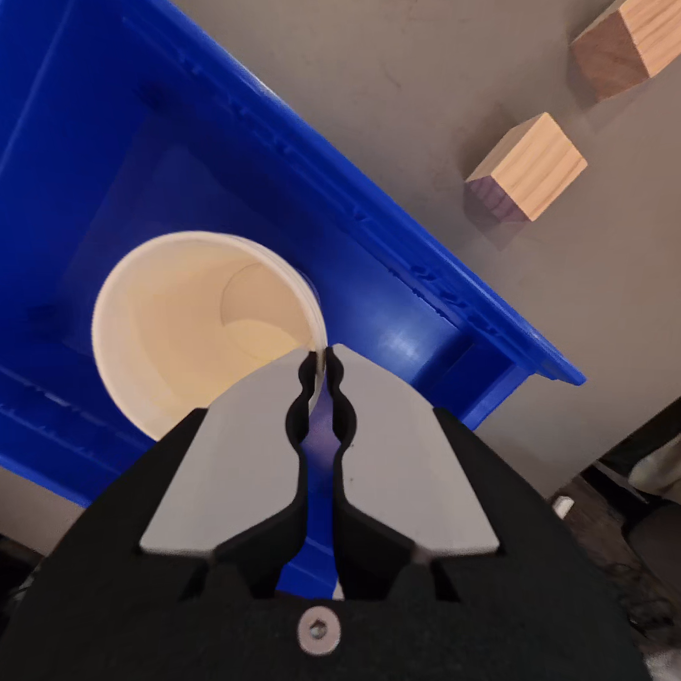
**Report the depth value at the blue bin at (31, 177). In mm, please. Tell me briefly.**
About 180 millimetres.

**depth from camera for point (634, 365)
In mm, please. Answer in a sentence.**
Point (634, 365) sits about 298 millimetres away.

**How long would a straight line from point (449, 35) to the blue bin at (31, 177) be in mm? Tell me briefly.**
Straight line: 238 millimetres.

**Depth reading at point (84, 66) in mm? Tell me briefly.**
Looks like 172 millimetres.

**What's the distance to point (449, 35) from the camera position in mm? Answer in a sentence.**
The camera is 232 millimetres from point (449, 35).

